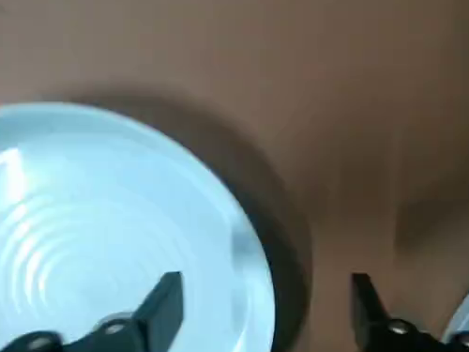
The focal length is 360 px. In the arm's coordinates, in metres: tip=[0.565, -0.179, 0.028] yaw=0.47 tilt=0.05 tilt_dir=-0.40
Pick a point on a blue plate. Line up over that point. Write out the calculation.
Blue plate: pixel (111, 229)
Going straight down, the gripper lands at: (269, 271)
Error right in the image: about -0.075 m
Error up in the image: about 0.018 m
Image right, in the arm's axes = (cos(yaw), sin(yaw)) = (cos(0.47), sin(0.47)) = (0.892, 0.453)
Image up, in the arm's axes = (-sin(yaw), cos(yaw)) = (-0.453, 0.892)
Move = error right * image right + error up * image up = -0.075 * (0.892, 0.453) + 0.018 * (-0.453, 0.892) = (-0.075, -0.018) m
Goal = tip + move = (0.565, -0.179) + (-0.075, -0.018) = (0.490, -0.197) m
Distance to move = sqrt((-0.075)^2 + (-0.018)^2) = 0.077 m
Lined up to begin with (within 0.02 m)? 0.077 >= 0.02, so no
